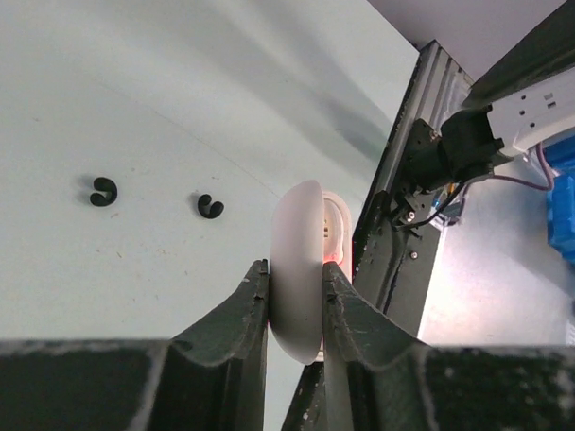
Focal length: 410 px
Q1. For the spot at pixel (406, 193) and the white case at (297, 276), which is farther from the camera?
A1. The spot at pixel (406, 193).

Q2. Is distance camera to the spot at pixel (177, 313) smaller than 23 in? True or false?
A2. True.

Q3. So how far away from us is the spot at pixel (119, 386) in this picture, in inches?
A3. 1.4 in.

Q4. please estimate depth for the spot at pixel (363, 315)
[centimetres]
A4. 9.3 cm.

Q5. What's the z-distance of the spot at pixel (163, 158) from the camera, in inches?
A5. 16.6 in.

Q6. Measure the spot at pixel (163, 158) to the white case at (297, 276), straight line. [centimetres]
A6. 32.3 cm.

